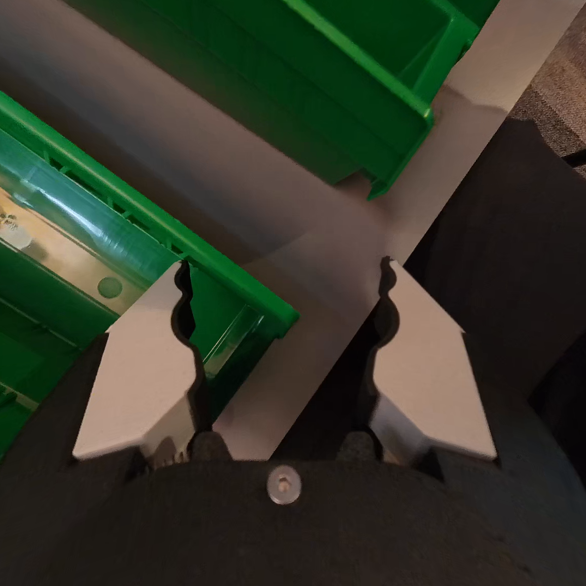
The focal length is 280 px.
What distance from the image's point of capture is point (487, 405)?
6.8 cm

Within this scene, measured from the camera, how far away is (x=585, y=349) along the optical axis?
0.753 feet

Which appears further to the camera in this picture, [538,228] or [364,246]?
[538,228]

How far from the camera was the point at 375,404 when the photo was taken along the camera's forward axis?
71 mm

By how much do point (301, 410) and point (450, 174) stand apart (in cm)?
19.5

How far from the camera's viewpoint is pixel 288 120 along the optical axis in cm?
13.6

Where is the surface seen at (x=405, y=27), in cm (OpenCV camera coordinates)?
(5.6, -13.4, 14.1)

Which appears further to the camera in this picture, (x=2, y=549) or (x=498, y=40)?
(x=498, y=40)

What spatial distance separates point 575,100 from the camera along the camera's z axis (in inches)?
40.56

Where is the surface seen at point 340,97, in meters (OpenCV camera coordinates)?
(0.017, -0.071, 0.102)

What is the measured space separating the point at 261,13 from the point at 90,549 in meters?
0.137

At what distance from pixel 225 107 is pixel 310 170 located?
6.1 centimetres

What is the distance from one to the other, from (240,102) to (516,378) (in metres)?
0.274

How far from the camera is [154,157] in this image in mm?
164

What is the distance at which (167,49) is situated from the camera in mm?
138

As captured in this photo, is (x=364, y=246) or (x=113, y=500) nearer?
(x=113, y=500)

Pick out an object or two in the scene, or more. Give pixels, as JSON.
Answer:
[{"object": "green bin", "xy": [233, 296]}]

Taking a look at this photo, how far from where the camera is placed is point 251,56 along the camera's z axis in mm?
108
